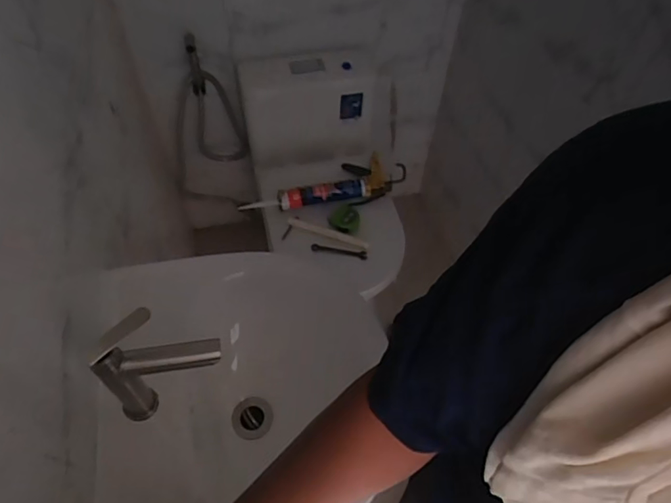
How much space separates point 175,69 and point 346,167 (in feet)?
1.72

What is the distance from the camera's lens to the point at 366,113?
5.425 feet

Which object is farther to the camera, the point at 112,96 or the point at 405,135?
the point at 405,135

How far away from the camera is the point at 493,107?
5.595 ft

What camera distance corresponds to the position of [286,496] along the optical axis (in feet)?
1.48

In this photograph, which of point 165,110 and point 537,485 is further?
point 165,110

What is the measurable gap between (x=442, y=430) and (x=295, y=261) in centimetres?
43.5

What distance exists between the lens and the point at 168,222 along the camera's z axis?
185.9 cm

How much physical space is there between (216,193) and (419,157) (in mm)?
745

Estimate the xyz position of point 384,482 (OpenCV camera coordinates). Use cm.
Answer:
(4.3, 20.1, 45.1)

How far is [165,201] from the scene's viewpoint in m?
1.79

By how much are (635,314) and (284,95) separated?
1.28 meters

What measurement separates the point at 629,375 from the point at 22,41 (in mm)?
694

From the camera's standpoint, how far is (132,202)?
5.662ft

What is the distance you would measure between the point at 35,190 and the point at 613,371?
645mm

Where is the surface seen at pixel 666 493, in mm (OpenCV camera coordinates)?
(131, 96, 204)

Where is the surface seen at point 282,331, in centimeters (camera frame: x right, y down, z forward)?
(-8.2, 12.5, 80.5)

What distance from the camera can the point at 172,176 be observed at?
1.72m

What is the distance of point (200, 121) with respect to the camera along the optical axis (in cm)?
156.8

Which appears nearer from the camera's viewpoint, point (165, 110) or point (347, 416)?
point (347, 416)

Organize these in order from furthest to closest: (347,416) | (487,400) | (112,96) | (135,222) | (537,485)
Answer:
(135,222)
(112,96)
(347,416)
(487,400)
(537,485)

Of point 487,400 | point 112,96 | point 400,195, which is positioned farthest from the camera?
point 400,195

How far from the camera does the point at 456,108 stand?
169.7 cm
